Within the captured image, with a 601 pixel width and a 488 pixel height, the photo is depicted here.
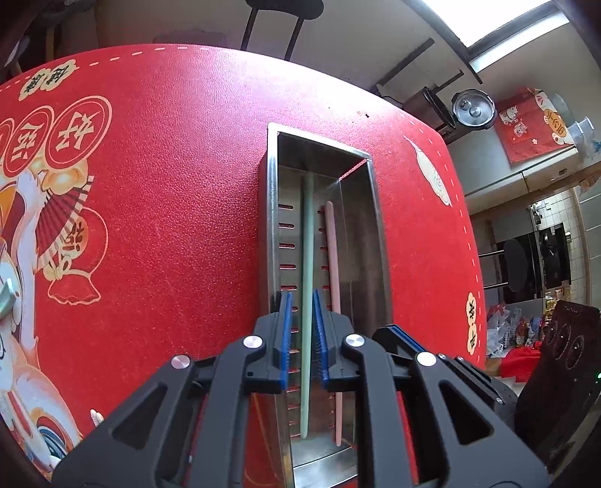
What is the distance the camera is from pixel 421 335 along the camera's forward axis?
0.767ft

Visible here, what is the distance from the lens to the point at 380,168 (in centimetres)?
26.3

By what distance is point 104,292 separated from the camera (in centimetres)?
10.8

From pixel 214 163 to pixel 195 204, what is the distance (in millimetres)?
38

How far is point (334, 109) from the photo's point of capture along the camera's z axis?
0.829ft

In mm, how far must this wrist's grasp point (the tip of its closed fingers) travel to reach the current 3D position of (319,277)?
57

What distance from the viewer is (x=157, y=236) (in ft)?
0.444

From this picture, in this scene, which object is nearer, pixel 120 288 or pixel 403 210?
pixel 120 288

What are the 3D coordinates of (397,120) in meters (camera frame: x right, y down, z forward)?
(0.164, -0.203, 0.326)

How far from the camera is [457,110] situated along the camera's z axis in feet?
3.038

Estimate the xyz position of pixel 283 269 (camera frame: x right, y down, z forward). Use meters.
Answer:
(-0.012, 0.021, 0.172)

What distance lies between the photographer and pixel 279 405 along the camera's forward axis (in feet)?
0.349

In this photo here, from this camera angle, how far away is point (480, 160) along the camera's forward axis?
3.822 ft

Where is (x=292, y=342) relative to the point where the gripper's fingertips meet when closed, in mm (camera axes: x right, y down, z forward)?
(-5, 40, 29)

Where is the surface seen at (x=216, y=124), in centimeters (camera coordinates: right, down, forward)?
(-7.3, -10.2, 17.4)

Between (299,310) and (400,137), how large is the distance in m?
0.302

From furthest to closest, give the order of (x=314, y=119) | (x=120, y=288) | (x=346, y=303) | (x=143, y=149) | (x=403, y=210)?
(x=403, y=210) → (x=314, y=119) → (x=346, y=303) → (x=143, y=149) → (x=120, y=288)

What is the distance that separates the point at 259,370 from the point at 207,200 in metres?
0.127

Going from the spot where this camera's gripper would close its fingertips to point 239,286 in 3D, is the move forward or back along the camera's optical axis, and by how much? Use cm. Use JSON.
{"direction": "forward", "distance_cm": 2.5}

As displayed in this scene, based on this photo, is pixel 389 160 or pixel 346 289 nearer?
pixel 346 289

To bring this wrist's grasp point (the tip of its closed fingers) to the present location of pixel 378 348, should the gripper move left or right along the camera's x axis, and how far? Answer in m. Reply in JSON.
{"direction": "right", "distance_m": 0.029}

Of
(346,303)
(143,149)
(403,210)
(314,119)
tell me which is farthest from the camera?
(403,210)

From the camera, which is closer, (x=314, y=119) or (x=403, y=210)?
(x=314, y=119)

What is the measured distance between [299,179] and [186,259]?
0.375 feet

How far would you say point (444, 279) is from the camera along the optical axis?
0.282 metres

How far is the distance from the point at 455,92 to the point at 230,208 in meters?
1.618

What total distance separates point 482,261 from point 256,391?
3057 mm
